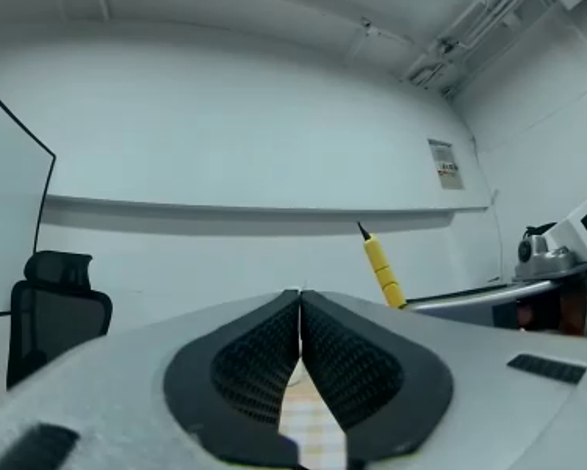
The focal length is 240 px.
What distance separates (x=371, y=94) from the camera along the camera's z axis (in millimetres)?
1933

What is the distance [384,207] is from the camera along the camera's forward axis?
173.6 cm

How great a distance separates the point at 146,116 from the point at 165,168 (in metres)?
0.400

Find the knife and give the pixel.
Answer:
(382, 267)

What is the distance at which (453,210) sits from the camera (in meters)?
2.091

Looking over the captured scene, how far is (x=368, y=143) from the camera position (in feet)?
5.889

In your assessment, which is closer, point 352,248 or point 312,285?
point 312,285

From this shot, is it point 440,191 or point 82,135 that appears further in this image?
point 440,191

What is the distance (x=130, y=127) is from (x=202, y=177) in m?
0.587

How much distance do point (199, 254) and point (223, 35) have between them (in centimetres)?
180.1

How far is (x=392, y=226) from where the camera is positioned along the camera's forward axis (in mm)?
1893

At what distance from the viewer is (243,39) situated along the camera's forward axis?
156.1 cm

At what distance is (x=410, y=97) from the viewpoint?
2.155 metres

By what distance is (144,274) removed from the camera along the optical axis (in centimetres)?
128.4

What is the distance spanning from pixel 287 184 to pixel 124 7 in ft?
6.791

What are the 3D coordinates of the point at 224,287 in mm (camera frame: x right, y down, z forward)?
(-409, 324, 1425)

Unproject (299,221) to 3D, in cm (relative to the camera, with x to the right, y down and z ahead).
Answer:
(4.3, -8.9, 163.3)

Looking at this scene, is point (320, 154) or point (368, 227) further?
point (368, 227)
